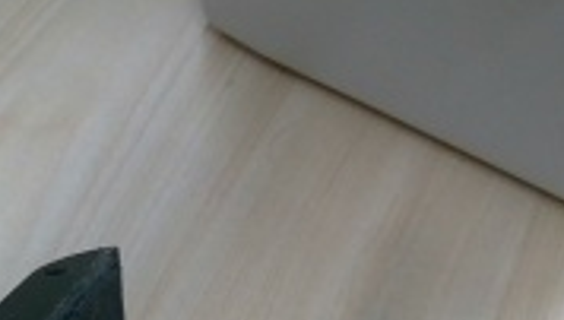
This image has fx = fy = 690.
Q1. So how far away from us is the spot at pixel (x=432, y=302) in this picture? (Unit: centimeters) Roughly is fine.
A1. 18cm

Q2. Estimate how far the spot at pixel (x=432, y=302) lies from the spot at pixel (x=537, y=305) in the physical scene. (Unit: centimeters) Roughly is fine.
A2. 3cm

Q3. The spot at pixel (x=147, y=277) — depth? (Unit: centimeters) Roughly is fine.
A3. 18cm

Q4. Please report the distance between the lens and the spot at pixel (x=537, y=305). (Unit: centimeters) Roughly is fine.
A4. 19cm

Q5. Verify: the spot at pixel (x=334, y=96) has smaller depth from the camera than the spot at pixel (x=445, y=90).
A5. nope

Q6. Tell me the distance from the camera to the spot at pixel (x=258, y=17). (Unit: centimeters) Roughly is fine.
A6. 20cm

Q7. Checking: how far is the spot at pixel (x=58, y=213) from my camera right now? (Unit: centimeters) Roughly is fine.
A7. 19cm

